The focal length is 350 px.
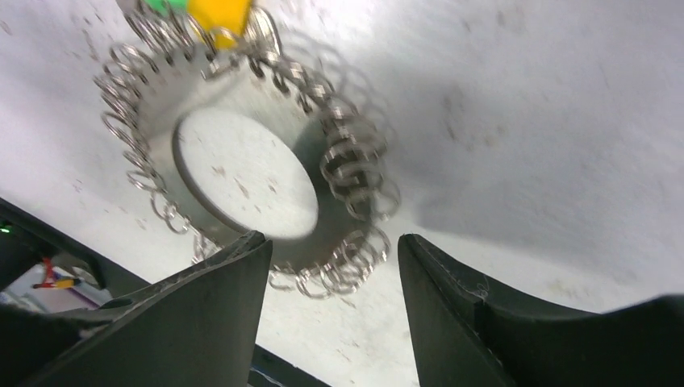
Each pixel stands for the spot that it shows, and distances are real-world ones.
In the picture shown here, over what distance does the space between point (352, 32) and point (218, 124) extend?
8.3 centimetres

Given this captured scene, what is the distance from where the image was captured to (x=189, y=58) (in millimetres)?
148

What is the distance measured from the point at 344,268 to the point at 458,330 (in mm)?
129

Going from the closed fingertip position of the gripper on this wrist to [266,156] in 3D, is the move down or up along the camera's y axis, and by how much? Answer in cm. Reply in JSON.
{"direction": "up", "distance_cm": 3.6}

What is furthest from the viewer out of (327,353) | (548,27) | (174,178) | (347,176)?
(327,353)

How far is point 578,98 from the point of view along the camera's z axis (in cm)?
10.1

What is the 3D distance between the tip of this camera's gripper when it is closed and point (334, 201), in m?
0.022

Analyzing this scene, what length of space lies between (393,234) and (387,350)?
0.391 feet

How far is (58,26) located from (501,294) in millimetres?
220

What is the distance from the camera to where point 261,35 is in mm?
128

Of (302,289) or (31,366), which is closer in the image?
(31,366)

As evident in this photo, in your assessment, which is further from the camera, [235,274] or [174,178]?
[174,178]

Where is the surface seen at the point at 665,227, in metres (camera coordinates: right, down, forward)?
(0.108, 0.012, 0.115)

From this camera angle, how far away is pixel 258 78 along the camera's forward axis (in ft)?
0.461

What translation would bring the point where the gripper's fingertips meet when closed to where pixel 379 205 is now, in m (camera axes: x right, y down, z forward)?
(0.021, -0.012, 0.010)

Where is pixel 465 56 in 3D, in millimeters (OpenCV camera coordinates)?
(38, -41, 106)

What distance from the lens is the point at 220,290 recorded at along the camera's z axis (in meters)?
0.090

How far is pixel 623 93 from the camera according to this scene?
0.096m

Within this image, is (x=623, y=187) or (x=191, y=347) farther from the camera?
(x=623, y=187)

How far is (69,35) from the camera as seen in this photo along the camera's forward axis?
0.168 m

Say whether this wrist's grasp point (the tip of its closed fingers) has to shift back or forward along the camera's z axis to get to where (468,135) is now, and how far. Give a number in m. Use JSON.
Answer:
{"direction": "back", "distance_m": 0.028}

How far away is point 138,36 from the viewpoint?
0.151m

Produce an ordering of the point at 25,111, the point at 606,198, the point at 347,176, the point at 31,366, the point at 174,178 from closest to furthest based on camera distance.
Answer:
1. the point at 31,366
2. the point at 606,198
3. the point at 347,176
4. the point at 174,178
5. the point at 25,111

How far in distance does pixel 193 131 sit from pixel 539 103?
15.2 cm

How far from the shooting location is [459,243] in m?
0.155

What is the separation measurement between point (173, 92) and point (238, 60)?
47 millimetres

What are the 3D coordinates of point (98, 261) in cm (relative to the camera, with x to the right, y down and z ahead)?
(-25.9, 7.4, 37.2)
